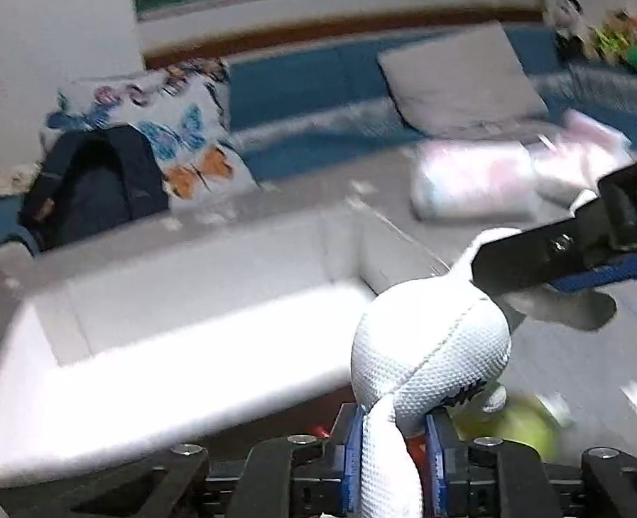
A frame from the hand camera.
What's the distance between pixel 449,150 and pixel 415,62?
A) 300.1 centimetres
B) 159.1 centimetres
B

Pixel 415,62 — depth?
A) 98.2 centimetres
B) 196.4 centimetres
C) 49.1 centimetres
B

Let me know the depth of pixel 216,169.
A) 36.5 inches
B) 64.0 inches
B

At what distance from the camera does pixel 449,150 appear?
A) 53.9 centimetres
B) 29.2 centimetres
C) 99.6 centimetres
A

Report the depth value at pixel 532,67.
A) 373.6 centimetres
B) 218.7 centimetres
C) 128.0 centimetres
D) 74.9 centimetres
B

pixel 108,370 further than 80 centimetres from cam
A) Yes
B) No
B

